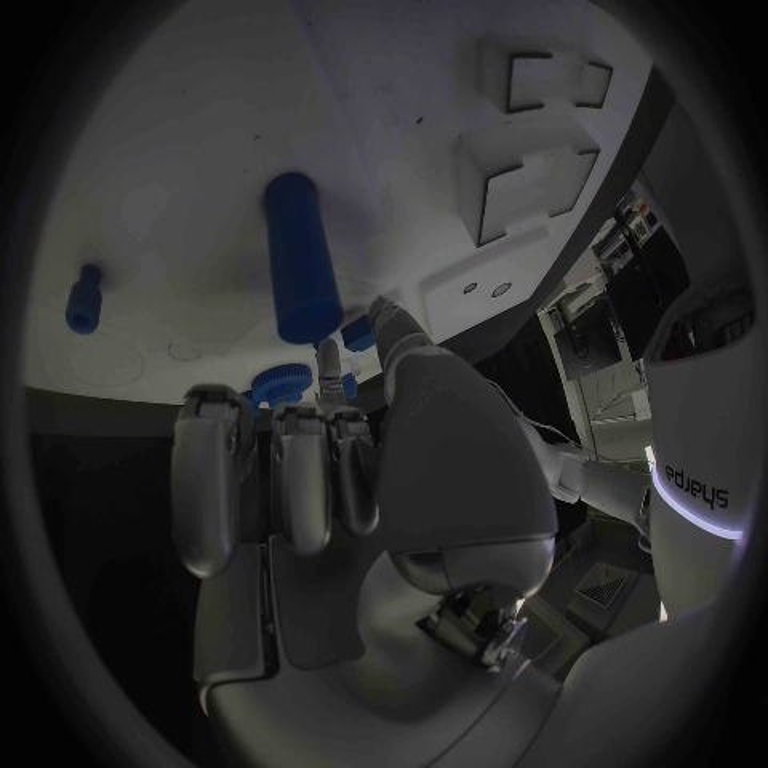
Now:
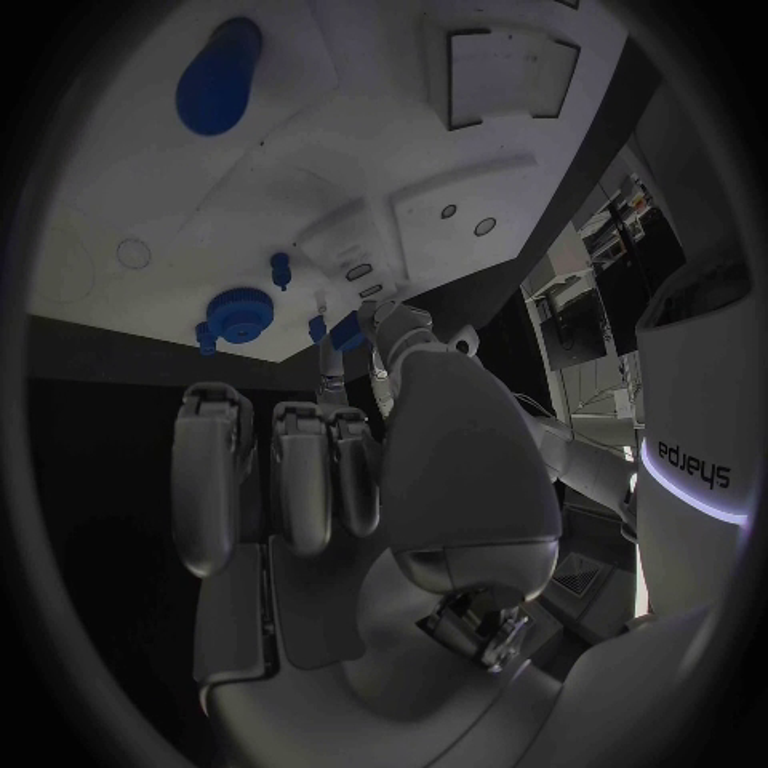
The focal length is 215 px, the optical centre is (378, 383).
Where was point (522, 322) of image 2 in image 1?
[537, 341]
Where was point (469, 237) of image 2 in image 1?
[487, 299]
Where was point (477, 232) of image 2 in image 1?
[494, 295]
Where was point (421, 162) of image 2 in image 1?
[448, 256]
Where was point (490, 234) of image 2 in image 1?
[505, 293]
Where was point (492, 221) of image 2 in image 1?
[507, 285]
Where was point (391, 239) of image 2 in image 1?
[418, 312]
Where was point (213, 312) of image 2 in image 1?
[259, 387]
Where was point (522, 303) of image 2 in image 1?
[535, 318]
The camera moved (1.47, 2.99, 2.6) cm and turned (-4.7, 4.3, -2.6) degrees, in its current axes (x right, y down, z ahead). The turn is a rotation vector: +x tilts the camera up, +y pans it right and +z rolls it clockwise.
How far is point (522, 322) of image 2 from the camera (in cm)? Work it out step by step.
Match in image 1: (537, 341)
Lens distortion: too large to triangulate
Depth by eye: about 126.0 cm
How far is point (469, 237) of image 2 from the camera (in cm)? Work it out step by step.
Match in image 1: (487, 299)
Lens distortion: too large to triangulate
Depth by eye: about 17.5 cm
